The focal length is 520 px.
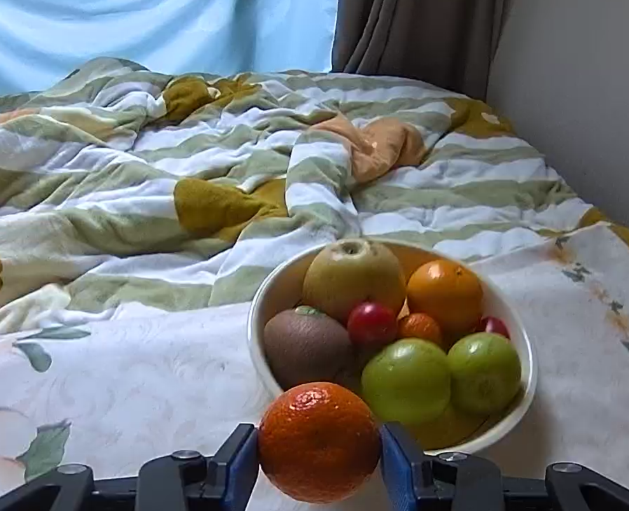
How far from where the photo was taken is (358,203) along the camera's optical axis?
880mm

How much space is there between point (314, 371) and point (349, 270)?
0.239 feet

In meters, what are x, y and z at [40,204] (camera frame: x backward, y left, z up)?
(-0.770, 0.446, 0.094)

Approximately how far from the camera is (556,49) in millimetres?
1130

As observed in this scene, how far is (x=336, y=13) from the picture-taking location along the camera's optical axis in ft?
4.808

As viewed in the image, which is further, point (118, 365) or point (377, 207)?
point (377, 207)

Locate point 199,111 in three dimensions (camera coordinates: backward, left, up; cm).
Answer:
(-107.2, 24.4, 31.1)

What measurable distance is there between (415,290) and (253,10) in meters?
1.299

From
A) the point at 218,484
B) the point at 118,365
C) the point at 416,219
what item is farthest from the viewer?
the point at 416,219

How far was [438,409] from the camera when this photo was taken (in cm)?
29.3

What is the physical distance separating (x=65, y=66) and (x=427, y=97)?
995 mm

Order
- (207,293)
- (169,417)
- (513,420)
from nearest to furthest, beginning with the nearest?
1. (513,420)
2. (169,417)
3. (207,293)

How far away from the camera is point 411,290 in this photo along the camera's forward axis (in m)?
0.370

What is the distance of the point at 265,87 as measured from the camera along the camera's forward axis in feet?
3.685

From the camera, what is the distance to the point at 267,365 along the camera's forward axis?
1.039ft

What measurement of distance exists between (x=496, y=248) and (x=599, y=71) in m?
0.636

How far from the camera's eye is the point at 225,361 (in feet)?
1.156

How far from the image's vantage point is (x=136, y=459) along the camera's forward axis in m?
0.285

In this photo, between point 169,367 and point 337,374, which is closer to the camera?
point 337,374

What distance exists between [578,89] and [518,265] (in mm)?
845

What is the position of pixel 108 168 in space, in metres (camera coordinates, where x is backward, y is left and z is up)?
(-0.810, 0.339, 0.150)

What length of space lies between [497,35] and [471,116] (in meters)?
0.374

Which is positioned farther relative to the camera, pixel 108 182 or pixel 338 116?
pixel 338 116
